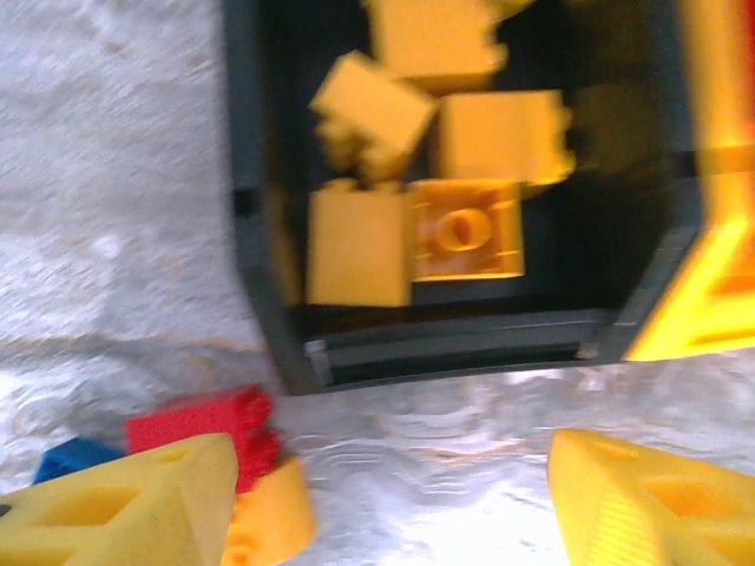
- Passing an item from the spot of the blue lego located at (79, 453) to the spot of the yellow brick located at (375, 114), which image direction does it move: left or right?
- Right
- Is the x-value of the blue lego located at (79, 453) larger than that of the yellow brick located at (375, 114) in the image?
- No
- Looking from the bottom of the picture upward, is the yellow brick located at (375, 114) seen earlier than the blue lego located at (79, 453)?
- No
